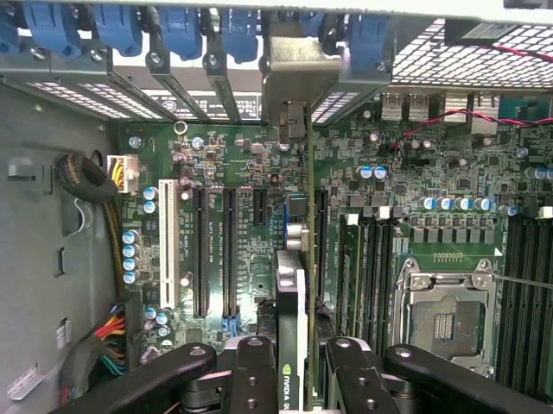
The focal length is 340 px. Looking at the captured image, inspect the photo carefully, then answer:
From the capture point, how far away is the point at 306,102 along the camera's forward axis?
6.08 inches

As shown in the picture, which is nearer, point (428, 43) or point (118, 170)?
point (428, 43)

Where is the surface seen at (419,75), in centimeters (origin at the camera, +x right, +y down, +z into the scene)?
(7.7, -7.3, 18.1)

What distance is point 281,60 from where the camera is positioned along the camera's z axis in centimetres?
11.8

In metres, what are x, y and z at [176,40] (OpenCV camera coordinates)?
(-0.032, -0.055, 0.109)

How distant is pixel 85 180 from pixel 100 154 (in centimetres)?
5.4

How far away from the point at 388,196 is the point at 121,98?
0.177m

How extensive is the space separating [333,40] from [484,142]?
0.523ft

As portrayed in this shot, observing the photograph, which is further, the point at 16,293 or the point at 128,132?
the point at 128,132

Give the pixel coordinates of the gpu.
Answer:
(291, 292)

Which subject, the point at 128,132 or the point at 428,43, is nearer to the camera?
the point at 428,43

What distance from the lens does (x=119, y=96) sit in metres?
0.157

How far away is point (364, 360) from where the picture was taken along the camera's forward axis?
94 mm

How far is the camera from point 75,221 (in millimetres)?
189

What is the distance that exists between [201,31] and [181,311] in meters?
0.186

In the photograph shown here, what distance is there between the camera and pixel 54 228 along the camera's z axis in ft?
0.562

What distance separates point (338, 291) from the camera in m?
0.242

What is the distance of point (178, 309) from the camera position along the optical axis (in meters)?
0.239
